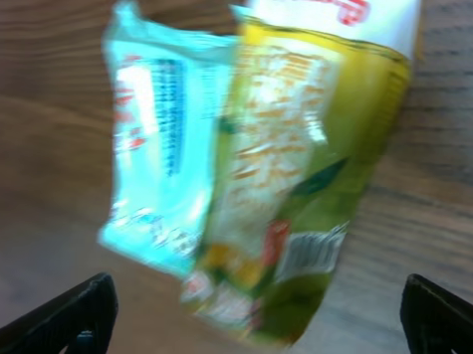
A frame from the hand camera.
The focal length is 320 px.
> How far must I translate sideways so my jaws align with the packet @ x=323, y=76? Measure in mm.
Approximately 20mm right.
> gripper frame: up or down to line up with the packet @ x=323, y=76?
The gripper should go up.
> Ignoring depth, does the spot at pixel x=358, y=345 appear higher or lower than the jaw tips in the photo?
In the photo, the spot at pixel x=358, y=345 appears lower than the jaw tips.
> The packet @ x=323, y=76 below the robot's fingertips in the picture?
No.
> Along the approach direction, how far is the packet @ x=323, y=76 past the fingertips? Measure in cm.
3.0cm or so.
